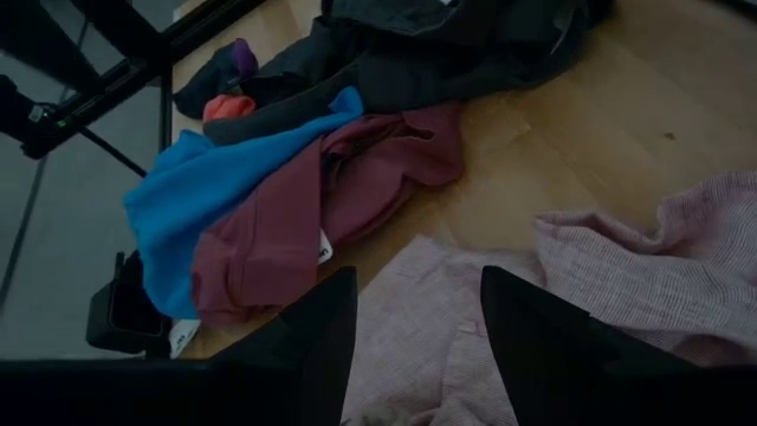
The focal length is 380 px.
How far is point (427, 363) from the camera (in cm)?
19.5
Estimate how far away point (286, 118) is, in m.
0.305
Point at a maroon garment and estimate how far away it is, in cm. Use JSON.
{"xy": [390, 154], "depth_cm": 27.1}
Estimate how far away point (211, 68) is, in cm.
43.4
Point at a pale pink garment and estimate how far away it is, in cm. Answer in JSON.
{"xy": [664, 283], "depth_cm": 14.4}
